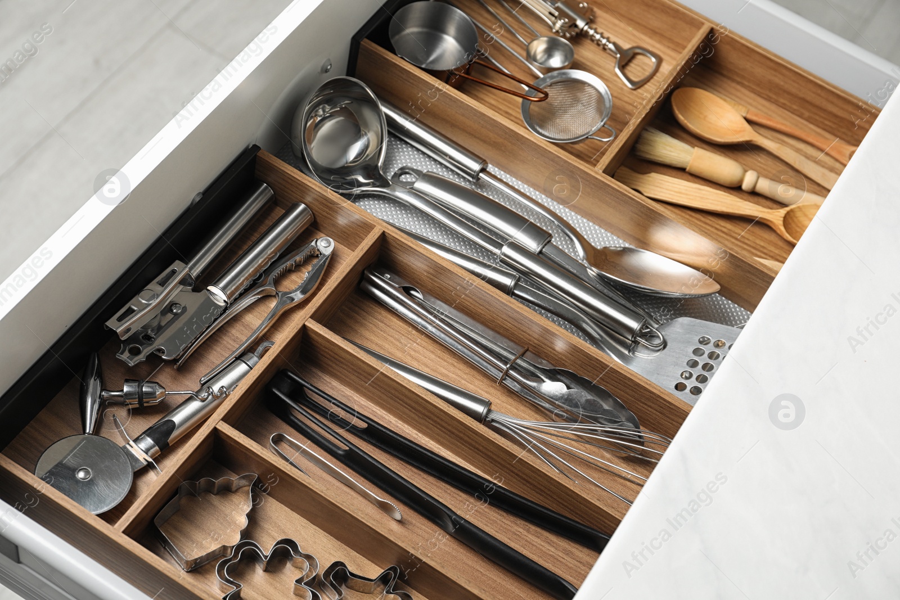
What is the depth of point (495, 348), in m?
0.836
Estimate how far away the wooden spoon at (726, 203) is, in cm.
95.7
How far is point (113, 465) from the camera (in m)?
0.723
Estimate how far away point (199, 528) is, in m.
0.729
